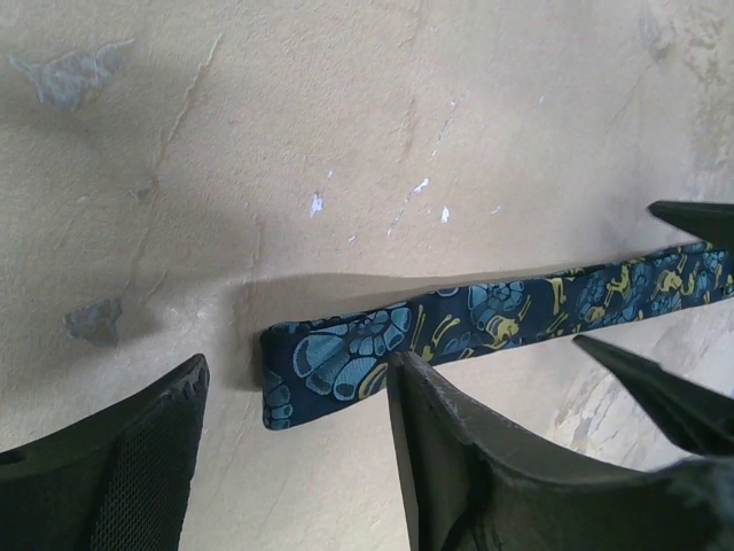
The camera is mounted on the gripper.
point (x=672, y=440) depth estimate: 268 mm
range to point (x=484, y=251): 255 mm
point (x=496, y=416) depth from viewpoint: 99 mm
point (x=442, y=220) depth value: 229 mm
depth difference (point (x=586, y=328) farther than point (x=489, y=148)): 90 mm
